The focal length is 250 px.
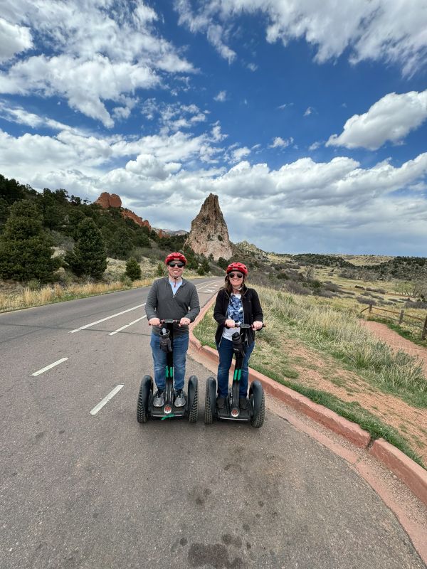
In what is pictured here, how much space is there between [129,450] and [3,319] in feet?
27.6

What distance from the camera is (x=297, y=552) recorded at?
1855 mm

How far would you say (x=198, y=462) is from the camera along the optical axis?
264cm

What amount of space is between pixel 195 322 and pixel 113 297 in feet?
29.6

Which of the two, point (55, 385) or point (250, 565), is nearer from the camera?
point (250, 565)

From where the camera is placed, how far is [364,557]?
6.07 feet

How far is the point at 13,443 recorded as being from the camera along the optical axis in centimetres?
279

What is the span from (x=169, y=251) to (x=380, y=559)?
58.5 m

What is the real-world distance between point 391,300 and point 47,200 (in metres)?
51.7

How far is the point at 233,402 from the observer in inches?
128

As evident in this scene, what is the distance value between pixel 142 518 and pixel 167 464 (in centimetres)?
57

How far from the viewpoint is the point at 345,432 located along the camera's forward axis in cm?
317

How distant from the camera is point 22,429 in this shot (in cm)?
303

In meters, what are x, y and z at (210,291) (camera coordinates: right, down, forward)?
(-0.26, 0.61, 20.66)

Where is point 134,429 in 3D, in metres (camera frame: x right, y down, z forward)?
(-0.98, 1.81, 3.12)

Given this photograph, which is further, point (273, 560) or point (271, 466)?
point (271, 466)

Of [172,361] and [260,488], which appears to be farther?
[172,361]

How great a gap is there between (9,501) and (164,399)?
1589 millimetres

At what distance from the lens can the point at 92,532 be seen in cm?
191

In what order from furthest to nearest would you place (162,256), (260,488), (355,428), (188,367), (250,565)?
1. (162,256)
2. (188,367)
3. (355,428)
4. (260,488)
5. (250,565)

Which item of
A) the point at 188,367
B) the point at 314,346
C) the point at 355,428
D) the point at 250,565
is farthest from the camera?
the point at 314,346

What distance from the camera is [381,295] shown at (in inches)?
1706

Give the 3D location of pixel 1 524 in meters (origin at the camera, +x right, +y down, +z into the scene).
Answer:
(-1.61, 1.83, 1.92)
